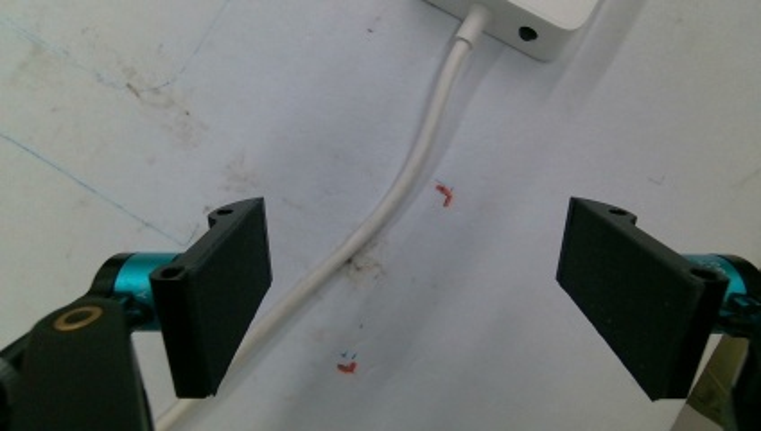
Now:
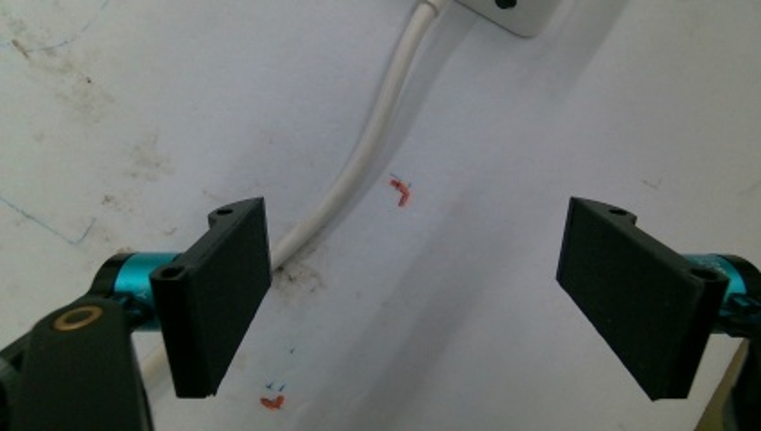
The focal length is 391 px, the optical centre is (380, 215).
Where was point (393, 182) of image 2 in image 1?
[439, 187]
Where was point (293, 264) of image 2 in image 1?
[359, 257]
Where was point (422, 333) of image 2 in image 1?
[466, 309]
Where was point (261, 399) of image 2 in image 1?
[337, 365]
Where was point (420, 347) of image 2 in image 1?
[465, 321]
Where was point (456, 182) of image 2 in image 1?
[491, 185]
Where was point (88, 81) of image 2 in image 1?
[187, 114]
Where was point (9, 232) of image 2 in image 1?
[133, 237]
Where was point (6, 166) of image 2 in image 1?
[127, 184]
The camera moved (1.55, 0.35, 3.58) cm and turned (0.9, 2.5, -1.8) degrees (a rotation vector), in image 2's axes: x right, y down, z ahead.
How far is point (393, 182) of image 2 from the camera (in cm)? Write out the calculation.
In image 1: (439, 187)
Lens distortion: small
Corrected for the turn = (439, 187) rotated by (-0.9, -2.5, 1.8) degrees = (422, 195)
Disparity in x = 422 − 393 = 29 px
Pixels from centre = 422 − 380 = 42 px
Depth = (focal length × move right − pixels from centre × move ahead) / disparity = (391 × 1.55 − 42 × 3.58) / 29 = (606.05 − 150.36) / 29 = 455.69 / 29 = 15.7 cm
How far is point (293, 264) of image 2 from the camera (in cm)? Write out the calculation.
In image 1: (359, 257)
Lens distortion: small
Corrected for the turn = (359, 257) rotated by (-0.9, -2.5, 1.8) degrees = (340, 262)
Disparity in x = 340 − 293 = 47 px
Pixels from centre = 340 − 380 = -40 px
Depth = (focal length × move right − pixels from centre × move ahead) / disparity = (391 × 1.55 − (-40) × 3.58) / 47 = (606.05 − (-143.2)) / 47 = 749.25 / 47 = 15.9 cm
